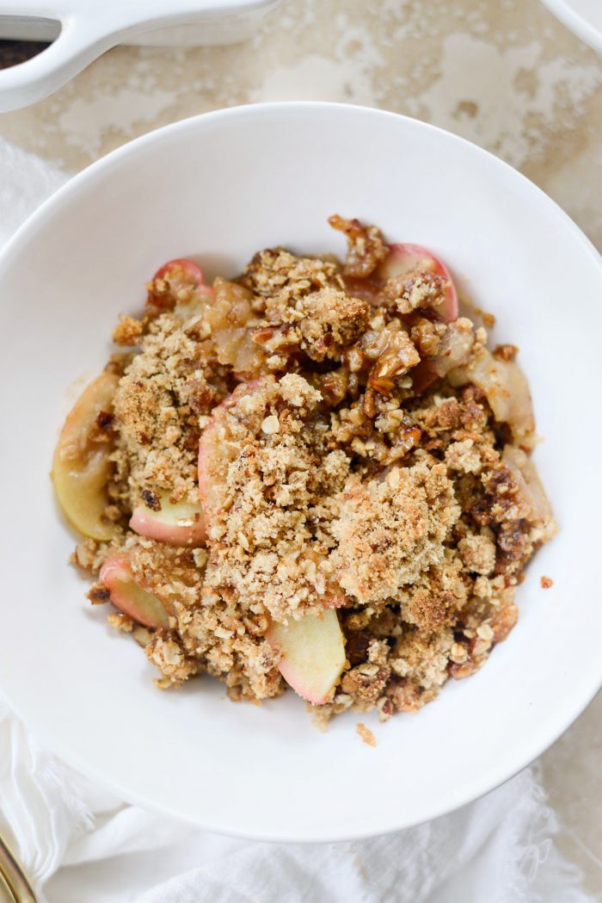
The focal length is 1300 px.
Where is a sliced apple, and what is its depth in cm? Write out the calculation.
Location: (87, 460)
Edge pixels: (85, 535), (101, 373)
Size in pixels = √((101 - 85)² + (535 - 373)²) = 163 px
True size ≈ 4.3 cm
Depth = focal length × true size / size in pixels = 1300 × 4.3 / 163 = 34.3 cm
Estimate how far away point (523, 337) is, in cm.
34.5
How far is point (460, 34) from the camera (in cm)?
37.5
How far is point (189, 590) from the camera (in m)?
0.326
